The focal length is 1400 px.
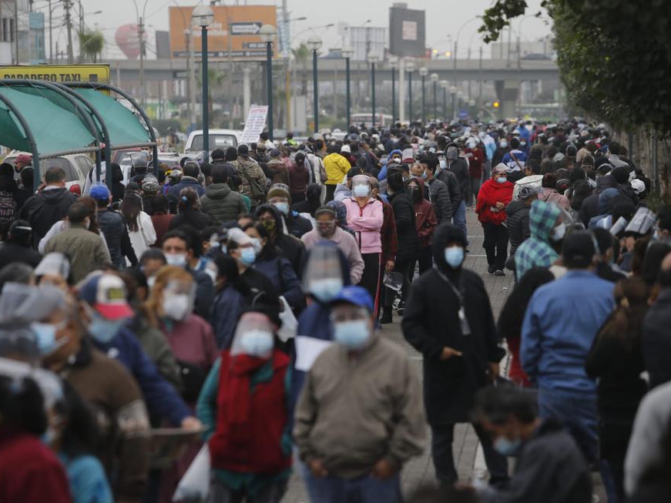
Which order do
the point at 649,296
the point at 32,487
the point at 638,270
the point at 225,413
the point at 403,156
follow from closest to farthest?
the point at 32,487 < the point at 225,413 < the point at 649,296 < the point at 638,270 < the point at 403,156

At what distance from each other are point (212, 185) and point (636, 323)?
26.3 ft

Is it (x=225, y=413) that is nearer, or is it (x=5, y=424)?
(x=5, y=424)

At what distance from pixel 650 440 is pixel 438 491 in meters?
0.84

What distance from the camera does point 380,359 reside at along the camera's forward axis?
5.98 metres

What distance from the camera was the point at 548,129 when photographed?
50.1m

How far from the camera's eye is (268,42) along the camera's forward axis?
35.9 metres

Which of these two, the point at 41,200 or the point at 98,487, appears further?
the point at 41,200

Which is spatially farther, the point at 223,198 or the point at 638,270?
the point at 223,198

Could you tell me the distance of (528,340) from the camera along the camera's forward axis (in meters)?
7.64

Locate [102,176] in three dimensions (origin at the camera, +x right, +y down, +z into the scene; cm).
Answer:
(-345, -112, 2081)

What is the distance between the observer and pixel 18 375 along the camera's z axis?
4549 mm

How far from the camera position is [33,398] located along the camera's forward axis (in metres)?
4.48

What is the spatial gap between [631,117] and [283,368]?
17.0ft

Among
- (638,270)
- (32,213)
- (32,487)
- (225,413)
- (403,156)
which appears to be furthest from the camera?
(403,156)

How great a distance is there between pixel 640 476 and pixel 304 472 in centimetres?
195

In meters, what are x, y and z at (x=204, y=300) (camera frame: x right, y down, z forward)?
(-0.81, 0.30, 8.62)

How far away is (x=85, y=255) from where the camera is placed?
1092 cm

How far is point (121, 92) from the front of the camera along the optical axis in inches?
808

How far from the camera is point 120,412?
5.53 metres

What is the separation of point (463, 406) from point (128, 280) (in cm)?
219

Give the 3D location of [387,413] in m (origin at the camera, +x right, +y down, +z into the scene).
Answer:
(0.22, 0.69, 5.97)

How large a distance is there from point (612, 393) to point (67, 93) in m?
11.5
